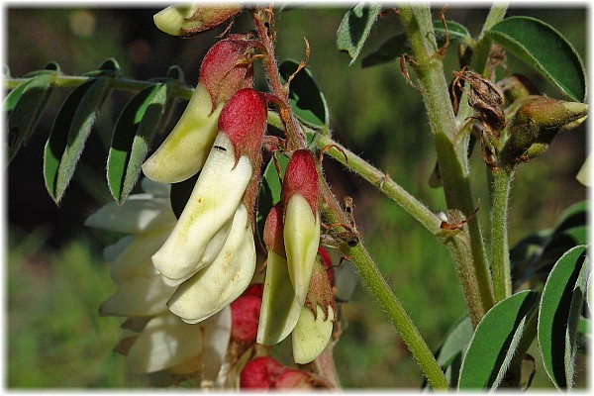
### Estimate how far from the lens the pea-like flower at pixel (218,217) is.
0.166 m

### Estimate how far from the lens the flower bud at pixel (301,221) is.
0.166 m

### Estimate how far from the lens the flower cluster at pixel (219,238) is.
0.168 m

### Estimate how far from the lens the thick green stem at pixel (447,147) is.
0.197 m

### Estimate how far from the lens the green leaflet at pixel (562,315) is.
0.178 m

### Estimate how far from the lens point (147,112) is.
0.198 m

